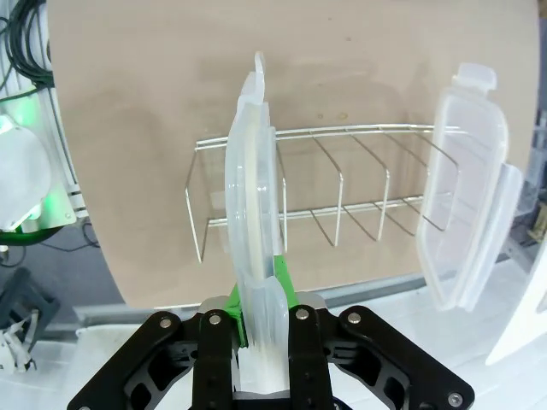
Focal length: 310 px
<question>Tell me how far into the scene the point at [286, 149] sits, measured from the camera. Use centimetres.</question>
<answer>roughly 30.7 centimetres</answer>
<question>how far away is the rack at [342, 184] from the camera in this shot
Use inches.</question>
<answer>roughly 12.8 inches</answer>
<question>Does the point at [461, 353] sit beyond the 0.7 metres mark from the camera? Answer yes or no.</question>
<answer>yes</answer>
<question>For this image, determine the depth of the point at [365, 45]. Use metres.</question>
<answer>roughly 0.266 metres</answer>
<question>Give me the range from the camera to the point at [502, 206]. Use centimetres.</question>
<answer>roughly 17.2 centimetres</answer>
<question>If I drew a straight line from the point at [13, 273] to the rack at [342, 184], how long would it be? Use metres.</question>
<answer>roughly 2.012 metres</answer>
